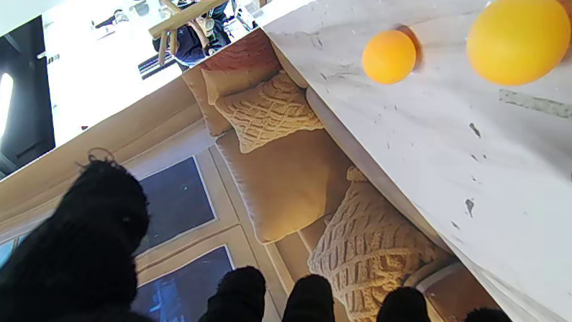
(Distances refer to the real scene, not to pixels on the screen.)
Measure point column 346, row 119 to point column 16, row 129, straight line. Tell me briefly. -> Around 4802 mm, point to point.
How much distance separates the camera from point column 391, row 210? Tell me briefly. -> 617 mm.
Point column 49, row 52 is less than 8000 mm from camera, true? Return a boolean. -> True
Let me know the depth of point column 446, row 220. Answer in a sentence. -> Its depth is about 420 mm.
